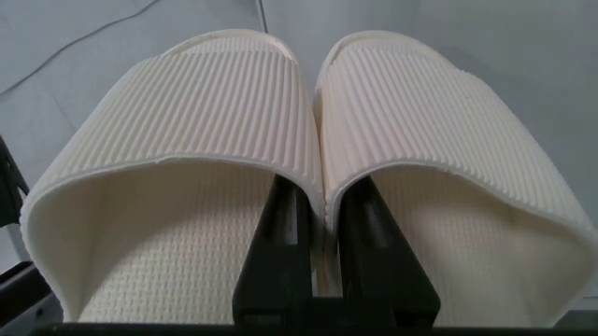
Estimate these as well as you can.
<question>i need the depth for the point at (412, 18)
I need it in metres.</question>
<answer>0.291 metres</answer>
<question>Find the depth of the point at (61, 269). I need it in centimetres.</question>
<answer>11.3 centimetres</answer>
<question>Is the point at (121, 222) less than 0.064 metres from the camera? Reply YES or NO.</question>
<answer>NO</answer>
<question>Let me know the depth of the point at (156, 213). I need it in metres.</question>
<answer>0.125 metres</answer>
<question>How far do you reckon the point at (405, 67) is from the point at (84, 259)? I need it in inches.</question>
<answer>6.1 inches</answer>
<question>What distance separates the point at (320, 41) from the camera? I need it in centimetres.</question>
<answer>42.8 centimetres</answer>
